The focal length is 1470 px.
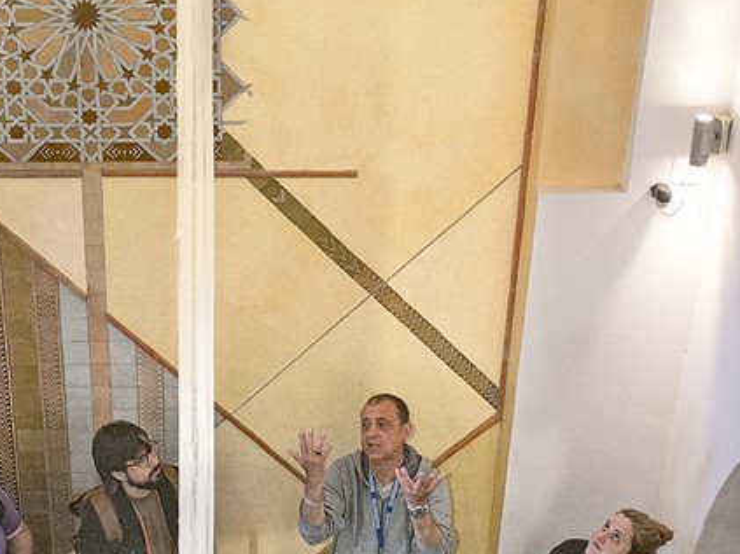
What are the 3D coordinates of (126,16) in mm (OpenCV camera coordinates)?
(-906, -971, 5475)

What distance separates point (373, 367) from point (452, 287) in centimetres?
47

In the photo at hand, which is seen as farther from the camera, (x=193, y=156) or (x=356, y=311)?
(x=356, y=311)

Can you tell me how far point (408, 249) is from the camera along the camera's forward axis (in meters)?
5.86

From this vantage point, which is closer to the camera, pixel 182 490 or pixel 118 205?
pixel 182 490

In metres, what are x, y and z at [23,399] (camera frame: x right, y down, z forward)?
(-1.43, 0.50, 5.96)

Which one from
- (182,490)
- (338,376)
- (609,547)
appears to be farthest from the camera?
(338,376)

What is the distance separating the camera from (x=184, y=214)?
3.88 m

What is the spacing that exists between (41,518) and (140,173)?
1630mm

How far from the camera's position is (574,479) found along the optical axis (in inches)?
242

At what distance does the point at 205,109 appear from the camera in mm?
3823

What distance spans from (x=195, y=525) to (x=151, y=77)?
7.54ft

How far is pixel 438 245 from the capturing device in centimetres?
586

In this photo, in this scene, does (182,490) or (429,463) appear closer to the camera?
(182,490)

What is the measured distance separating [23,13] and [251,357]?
5.35ft

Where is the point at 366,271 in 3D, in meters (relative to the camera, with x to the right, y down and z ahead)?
(-0.02, -0.02, 5.88)

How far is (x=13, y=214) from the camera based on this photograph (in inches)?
224

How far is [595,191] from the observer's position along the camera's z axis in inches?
225

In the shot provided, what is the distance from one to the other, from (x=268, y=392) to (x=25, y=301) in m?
1.06

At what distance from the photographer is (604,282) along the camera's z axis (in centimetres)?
586

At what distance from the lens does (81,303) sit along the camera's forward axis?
19.1 feet

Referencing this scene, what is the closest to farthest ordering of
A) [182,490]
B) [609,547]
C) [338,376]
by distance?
[182,490], [609,547], [338,376]

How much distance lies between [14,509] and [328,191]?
1.72 meters
